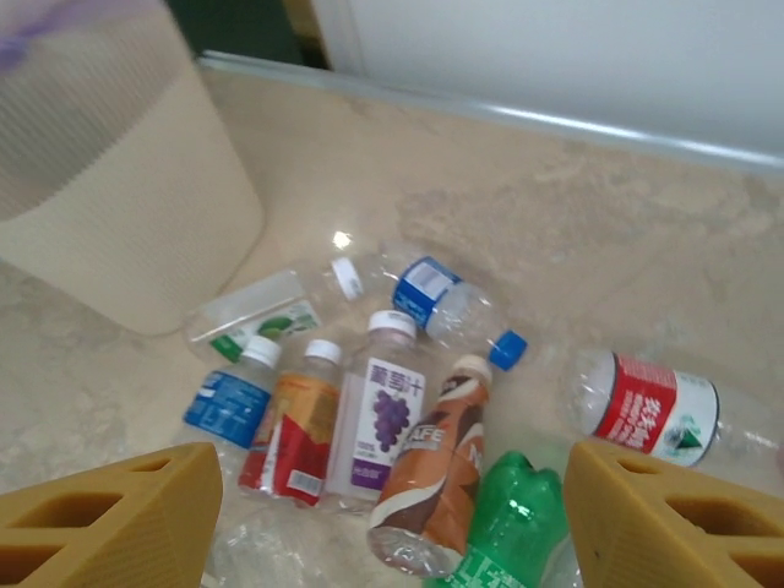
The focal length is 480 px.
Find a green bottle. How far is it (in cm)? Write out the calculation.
Location: (515, 521)
Edges: (473, 520), (546, 561)
Apparent span = sqrt((546 - 473)**2 + (561 - 520)**2) = 84 px
Real span ~ 5.1 cm
Depth = focal length * real span / apparent span = 480 * 5.1 / 84 = 29.1 cm
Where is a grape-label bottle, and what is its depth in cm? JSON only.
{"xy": [386, 410], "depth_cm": 35.8}
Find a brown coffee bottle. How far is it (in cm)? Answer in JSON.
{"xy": [444, 472], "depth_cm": 29.6}
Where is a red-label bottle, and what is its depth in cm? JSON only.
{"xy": [649, 404], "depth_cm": 30.9}
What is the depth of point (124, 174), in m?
0.356
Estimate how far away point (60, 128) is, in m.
0.306
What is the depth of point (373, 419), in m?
0.350
